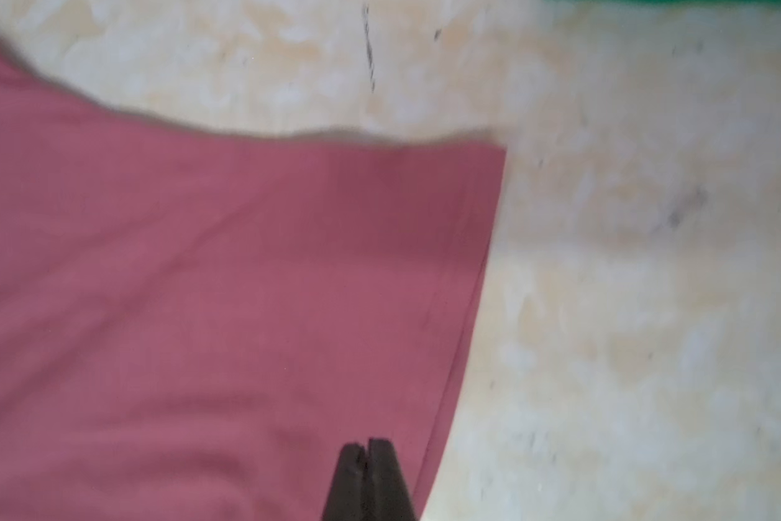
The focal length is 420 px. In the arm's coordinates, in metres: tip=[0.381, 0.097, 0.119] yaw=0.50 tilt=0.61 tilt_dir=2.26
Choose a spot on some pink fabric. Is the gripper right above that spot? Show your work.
Pink fabric: at (95, 318)
Where the gripper would land: (390, 381)
Offset right in the image ≈ -0.155 m
Offset up in the image ≈ 0.028 m
Image right, in the arm's axes = (cos(yaw), sin(yaw)) = (cos(0.50), sin(0.50)) = (0.878, 0.479)
Image up, in the arm's axes = (-sin(yaw), cos(yaw)) = (-0.479, 0.878)
Move = offset right * image right + offset up * image up = -0.155 * (0.878, 0.479) + 0.028 * (-0.479, 0.878) = (-0.150, -0.050) m
Goal = tip + move = (0.381, 0.097) + (-0.150, -0.050) = (0.231, 0.047) m
Length of the move = sqrt((-0.150)^2 + (-0.050)^2) = 0.158 m
Lined up (within 0.02 m)? 0.158 >= 0.02, so no
